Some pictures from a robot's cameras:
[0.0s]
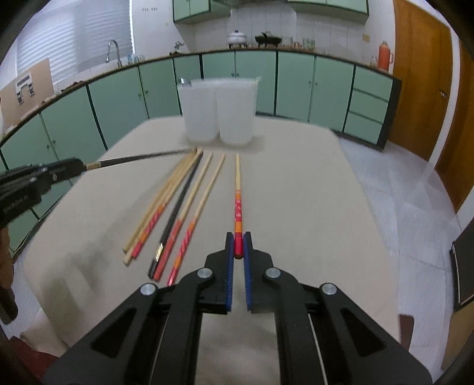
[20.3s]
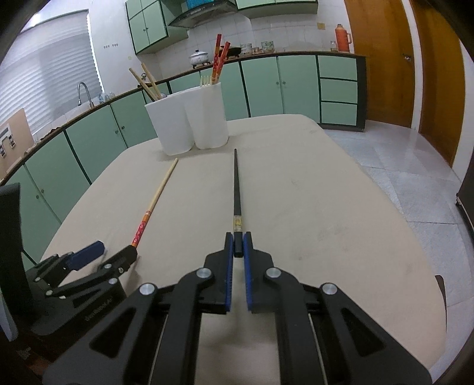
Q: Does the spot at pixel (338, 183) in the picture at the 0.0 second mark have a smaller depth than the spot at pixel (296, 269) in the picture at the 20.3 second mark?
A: No.
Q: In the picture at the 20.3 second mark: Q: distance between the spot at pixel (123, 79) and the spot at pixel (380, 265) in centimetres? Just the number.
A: 268.4
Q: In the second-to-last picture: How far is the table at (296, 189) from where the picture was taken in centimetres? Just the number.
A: 25.1
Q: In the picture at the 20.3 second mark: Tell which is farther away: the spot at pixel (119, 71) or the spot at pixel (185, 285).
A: spot at pixel (119, 71)
